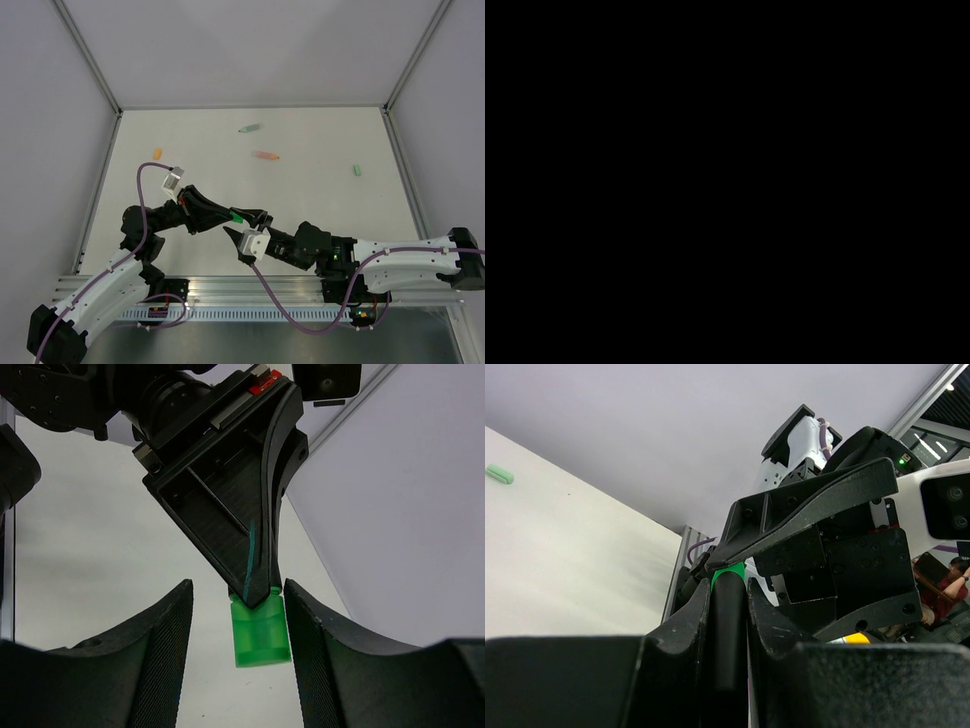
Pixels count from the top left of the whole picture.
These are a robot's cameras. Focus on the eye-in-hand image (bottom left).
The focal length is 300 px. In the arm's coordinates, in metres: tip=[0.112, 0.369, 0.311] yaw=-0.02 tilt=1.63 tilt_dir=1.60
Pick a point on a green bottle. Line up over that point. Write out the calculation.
Green bottle: pixel (260, 633)
Going straight down, the gripper lands at: (237, 588)
Offset right in the image ≈ 0.010 m
Offset up in the image ≈ -0.023 m
Image right, in the arm's axes = (cos(yaw), sin(yaw)) = (cos(-0.02), sin(-0.02)) = (1.000, -0.020)
Image up, in the arm's axes = (-sin(yaw), cos(yaw)) = (0.020, 1.000)
Move = offset right × image right + offset up × image up = 0.010 × (1.000, -0.020) + (-0.023) × (0.020, 1.000) = (0.010, -0.023) m
New position = tip + move = (0.112, 0.369) + (0.010, -0.023) = (0.122, 0.346) m
Distance to move = √(0.010² + (-0.023)²) = 0.025 m
Lined up before moving (within 0.02 m)? 0.025 ≥ 0.02, so no
